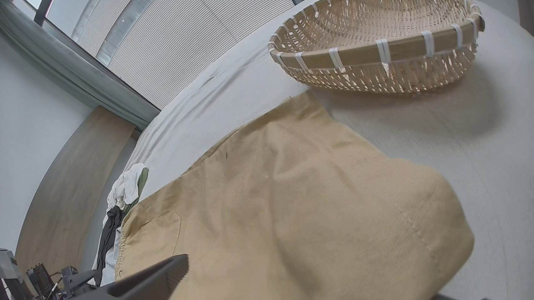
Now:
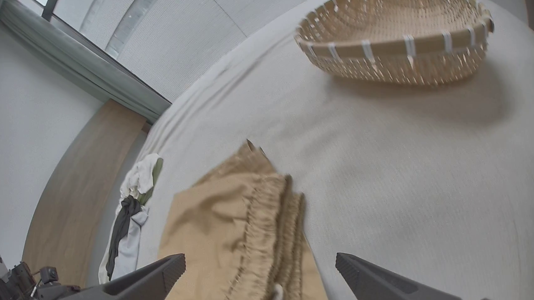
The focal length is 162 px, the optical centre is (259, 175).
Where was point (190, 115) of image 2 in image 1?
[175, 124]
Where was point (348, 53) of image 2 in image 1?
[317, 62]
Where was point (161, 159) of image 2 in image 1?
[147, 169]
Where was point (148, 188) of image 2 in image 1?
[133, 199]
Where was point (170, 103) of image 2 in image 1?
[159, 111]
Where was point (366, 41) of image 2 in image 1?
[334, 49]
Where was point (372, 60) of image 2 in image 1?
[342, 68]
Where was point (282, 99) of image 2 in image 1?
[259, 111]
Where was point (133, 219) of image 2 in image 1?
[118, 230]
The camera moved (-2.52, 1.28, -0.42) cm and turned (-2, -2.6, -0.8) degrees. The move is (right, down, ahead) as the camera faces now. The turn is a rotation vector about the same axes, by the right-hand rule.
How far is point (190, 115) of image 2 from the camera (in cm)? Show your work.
Same point in image 1: (175, 124)
Lens distortion: too large to triangulate
Estimated depth ≈ 56.8 cm
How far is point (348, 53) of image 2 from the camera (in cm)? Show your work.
Same point in image 1: (317, 62)
Lens distortion: too large to triangulate
Estimated depth ≈ 11.0 cm
